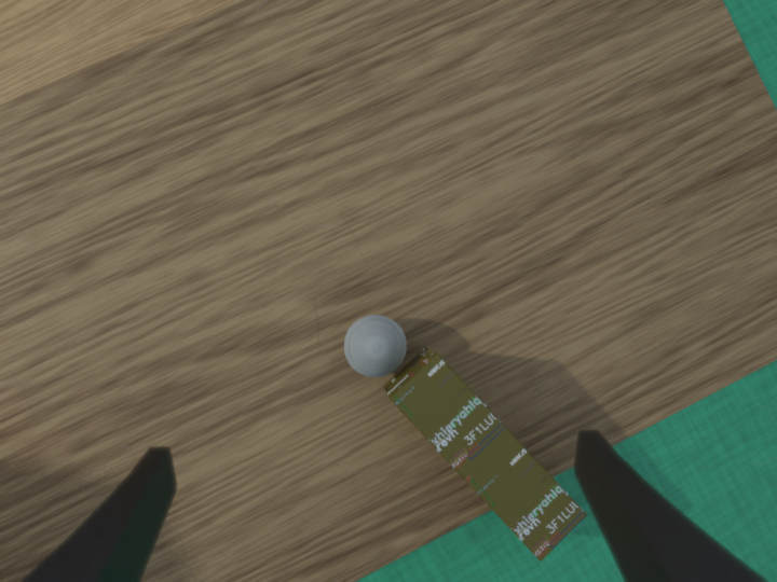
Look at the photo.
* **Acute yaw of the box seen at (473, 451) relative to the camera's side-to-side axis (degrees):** 47
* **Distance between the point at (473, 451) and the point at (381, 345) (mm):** 87
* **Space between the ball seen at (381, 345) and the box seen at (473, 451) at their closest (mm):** 5
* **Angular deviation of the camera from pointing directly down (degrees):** 4
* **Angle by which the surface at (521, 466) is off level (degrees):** 0
